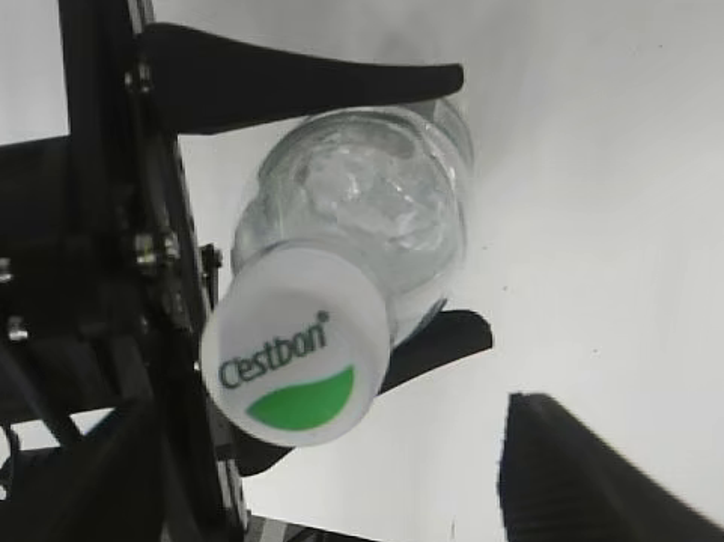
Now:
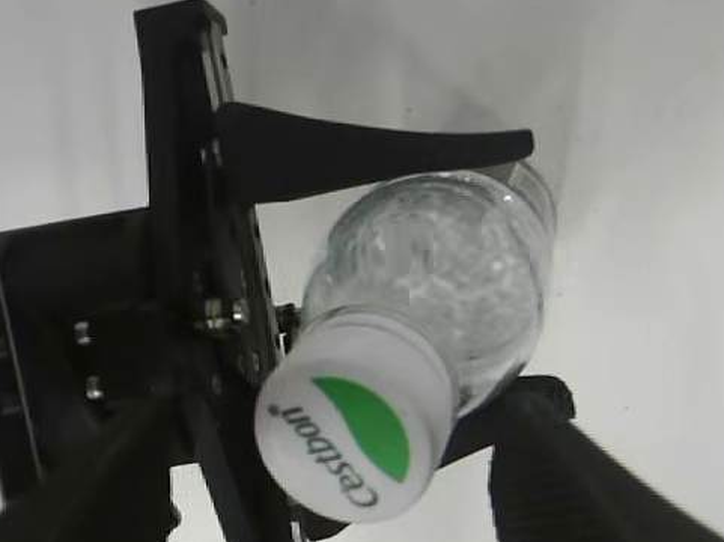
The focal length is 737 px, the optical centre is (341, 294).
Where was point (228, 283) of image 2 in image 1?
[158, 217]
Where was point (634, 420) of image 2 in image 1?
[581, 376]
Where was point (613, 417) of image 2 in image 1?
[561, 373]
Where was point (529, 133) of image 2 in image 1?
[458, 67]
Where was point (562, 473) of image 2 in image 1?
on the gripper
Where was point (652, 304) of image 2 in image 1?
[599, 260]
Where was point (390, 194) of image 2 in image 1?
[319, 131]
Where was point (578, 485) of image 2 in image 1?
on the gripper
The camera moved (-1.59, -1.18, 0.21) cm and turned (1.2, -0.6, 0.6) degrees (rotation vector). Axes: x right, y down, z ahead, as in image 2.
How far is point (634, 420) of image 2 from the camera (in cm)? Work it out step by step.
Match in image 1: (581, 376)
Lens distortion: small
With the camera's turn undone = (581, 376) rotated by (-1.2, 0.6, -0.6) degrees = (591, 389)
Disparity in x = 591 - 634 = -43 px
Pixels from centre = 591 - 341 = 250 px
Depth = (focal length * move right - pixels from centre * move ahead) / disparity = (737 * (-1.59) - 250 * 0.21) / (-43) = (-1171.83 - 52.5) / (-43) = -1224.33 / (-43) = 28.5 cm
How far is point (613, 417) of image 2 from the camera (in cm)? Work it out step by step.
Match in image 1: (561, 373)
Lens distortion: small
With the camera's turn undone = (561, 373) rotated by (-1.2, 0.6, -0.6) degrees = (571, 387)
Disparity in x = 571 - 613 = -42 px
Pixels from centre = 571 - 341 = 230 px
Depth = (focal length * move right - pixels from centre * move ahead) / disparity = (737 * (-1.59) - 230 * 0.21) / (-42) = (-1171.83 - 48.3) / (-42) = -1220.13 / (-42) = 29.1 cm
